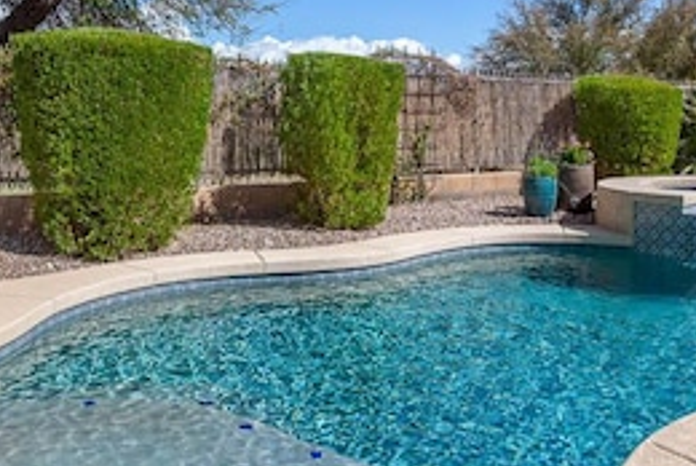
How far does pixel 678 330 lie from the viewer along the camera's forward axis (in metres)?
5.67

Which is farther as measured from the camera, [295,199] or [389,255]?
[295,199]

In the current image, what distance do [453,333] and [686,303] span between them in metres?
2.12

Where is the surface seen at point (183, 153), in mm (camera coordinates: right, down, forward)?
(-1599, -817, 7715)

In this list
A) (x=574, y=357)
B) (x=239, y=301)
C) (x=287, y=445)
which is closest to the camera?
(x=287, y=445)

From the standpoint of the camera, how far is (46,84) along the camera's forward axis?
7.03 metres

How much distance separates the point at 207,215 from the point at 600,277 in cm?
460

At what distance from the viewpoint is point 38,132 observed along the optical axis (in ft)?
23.6

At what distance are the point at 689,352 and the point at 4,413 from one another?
4.10 meters

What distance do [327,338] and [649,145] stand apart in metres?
7.22

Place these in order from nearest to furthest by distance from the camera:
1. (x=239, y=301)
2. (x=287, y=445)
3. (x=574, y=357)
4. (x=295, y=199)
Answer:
(x=287, y=445) < (x=574, y=357) < (x=239, y=301) < (x=295, y=199)

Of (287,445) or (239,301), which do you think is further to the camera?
(239,301)

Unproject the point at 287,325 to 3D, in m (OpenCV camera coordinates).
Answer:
(-0.43, 0.64, 5.98)

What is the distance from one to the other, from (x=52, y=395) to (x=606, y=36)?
22.3 m

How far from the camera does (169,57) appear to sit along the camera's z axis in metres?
7.39

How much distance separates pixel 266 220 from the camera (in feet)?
31.8

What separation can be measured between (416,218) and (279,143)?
1.97m

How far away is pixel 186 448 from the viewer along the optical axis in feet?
12.8

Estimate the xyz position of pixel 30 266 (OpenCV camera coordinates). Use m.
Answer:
(-2.77, 0.23, 7.20)

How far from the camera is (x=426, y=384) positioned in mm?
4755

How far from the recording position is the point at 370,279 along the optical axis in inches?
290

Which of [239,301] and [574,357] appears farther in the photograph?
[239,301]

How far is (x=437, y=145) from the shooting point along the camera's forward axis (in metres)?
11.5
